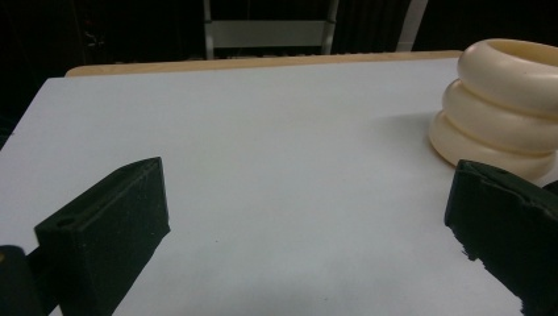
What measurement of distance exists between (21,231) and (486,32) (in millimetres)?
1373

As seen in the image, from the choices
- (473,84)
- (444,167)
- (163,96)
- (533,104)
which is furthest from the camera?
(163,96)

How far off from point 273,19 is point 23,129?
183.8 cm

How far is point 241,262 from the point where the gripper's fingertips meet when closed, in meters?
0.087

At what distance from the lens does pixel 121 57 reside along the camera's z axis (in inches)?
70.94

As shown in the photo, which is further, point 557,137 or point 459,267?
point 557,137

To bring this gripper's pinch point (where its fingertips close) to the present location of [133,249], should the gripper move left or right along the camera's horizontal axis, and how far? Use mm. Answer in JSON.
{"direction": "left", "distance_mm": 48}

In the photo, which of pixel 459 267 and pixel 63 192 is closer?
pixel 459 267

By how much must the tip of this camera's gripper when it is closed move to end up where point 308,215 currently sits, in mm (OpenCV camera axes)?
(11, 33, 91)

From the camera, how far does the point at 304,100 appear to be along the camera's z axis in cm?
34.9

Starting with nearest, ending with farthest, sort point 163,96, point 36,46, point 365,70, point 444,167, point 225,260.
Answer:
point 225,260, point 444,167, point 163,96, point 365,70, point 36,46

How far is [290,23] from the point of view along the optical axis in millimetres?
1697

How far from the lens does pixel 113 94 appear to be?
32.7cm

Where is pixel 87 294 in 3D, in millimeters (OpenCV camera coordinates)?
(-41, 29, 61)

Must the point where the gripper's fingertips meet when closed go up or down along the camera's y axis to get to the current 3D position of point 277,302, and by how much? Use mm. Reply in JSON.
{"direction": "down", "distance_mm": 71}

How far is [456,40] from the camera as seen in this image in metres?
1.164

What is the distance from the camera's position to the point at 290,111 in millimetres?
324

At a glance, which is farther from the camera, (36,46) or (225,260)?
(36,46)

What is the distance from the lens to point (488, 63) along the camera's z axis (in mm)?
216

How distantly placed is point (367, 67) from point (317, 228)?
1.143 feet

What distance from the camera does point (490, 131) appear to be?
0.740 feet

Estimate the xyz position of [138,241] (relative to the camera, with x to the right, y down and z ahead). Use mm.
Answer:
(-38, 23, 77)

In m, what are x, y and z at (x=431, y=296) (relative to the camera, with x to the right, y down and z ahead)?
(0.087, 0.079, 0.163)

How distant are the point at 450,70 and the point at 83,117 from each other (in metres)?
0.538

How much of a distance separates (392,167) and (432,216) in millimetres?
57

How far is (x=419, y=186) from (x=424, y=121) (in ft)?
0.400

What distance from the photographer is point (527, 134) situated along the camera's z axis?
215 millimetres
